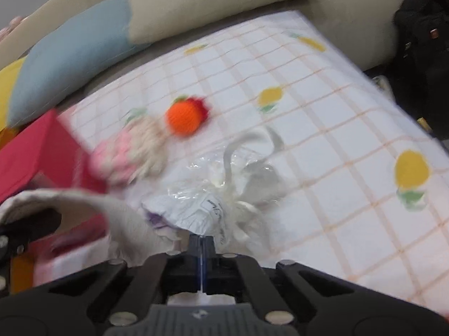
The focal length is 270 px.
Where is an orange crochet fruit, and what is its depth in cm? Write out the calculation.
Position in the image: (183, 117)
Endpoints: (169, 131), (203, 100)
Span in pixels = √((203 - 169)² + (131 - 100)²) = 46 px
True span ≈ 5.7 cm
Depth = focal length × true span / span in pixels = 270 × 5.7 / 46 = 33.5 cm
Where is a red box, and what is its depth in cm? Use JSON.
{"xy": [32, 153], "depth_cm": 22.5}
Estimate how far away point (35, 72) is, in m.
0.560
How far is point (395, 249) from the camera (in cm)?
16.7
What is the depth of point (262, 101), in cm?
31.9
